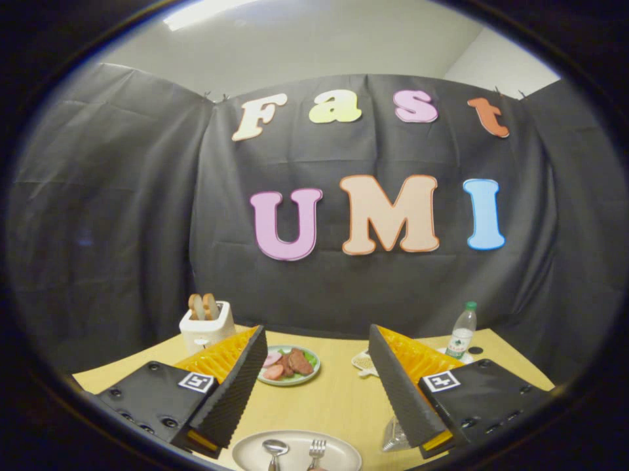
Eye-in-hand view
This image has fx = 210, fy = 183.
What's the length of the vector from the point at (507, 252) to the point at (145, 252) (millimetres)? It comes to 1415 mm.
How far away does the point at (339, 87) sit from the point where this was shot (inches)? Looks like 28.2 in.
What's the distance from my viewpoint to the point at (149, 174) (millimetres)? 690 mm or so.
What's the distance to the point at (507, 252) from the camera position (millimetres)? I'd say 535 mm.
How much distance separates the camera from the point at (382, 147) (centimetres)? It's roughly 67.5 cm from the lens.
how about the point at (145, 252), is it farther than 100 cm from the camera no
